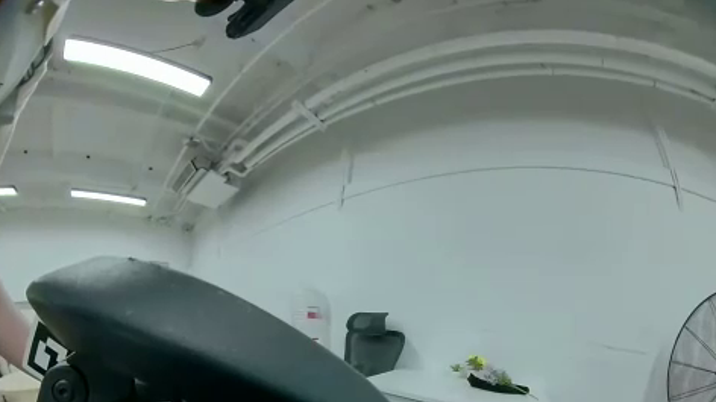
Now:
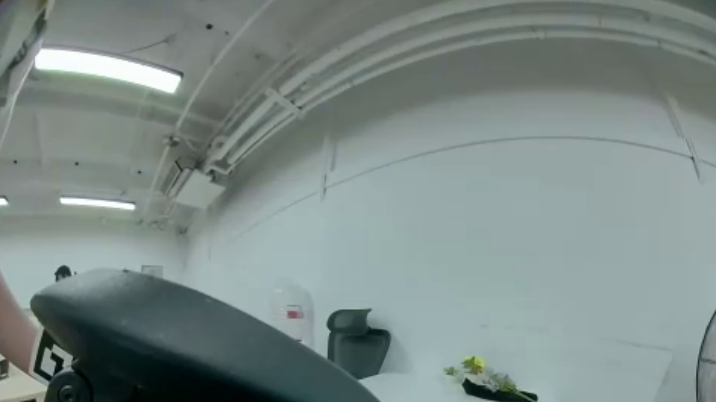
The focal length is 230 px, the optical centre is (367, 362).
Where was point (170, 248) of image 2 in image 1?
[176, 244]
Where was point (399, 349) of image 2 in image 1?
[411, 349]
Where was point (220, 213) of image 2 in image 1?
[231, 213]
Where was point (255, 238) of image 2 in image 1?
[270, 240]
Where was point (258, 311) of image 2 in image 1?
[272, 310]
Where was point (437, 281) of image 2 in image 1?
[446, 290]
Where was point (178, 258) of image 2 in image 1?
[184, 254]
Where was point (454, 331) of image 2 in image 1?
[459, 334]
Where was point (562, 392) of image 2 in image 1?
[551, 386]
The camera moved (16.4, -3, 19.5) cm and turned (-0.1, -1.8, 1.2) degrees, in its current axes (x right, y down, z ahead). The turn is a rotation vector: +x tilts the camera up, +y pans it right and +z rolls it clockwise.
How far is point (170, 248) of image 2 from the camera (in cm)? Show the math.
In image 1: (176, 244)
Lens distortion: too large to triangulate
Estimated depth ≈ 392.3 cm
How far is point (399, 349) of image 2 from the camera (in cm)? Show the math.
In image 1: (411, 349)
Lens distortion: small
Without the rotation = (411, 349) rotated by (0.1, 1.8, -1.2) degrees = (418, 348)
Shift in x = 418 - 399 = 19 px
Pixels from centre = 418 - 367 = 51 px
Depth = (focal length * move right - pixels from centre * move ahead) / shift = (230 * 16.4 - 51 * 19.5) / 19 = (3772 - 994.5) / 19 = 2777.5 / 19 = 146.2 cm
